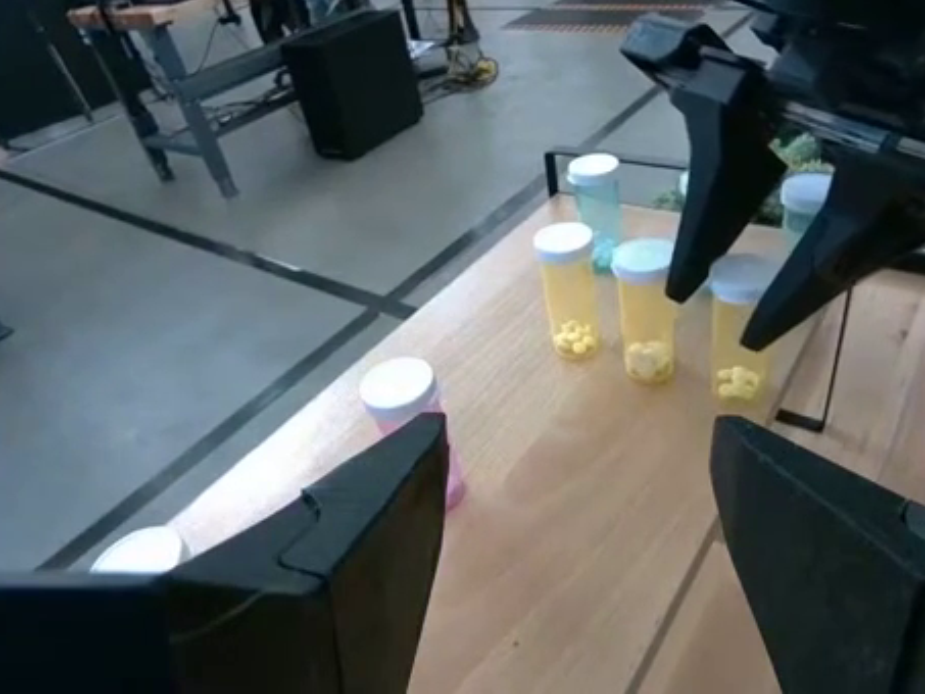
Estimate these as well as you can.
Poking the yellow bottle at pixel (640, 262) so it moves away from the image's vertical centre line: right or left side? left
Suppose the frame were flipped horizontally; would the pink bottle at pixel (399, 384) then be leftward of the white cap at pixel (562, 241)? no
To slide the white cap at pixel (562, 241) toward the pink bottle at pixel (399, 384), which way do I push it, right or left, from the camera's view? left
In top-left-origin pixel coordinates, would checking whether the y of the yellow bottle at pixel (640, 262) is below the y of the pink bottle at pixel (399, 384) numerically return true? yes
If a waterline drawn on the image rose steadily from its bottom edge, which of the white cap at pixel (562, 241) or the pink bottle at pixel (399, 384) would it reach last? the white cap
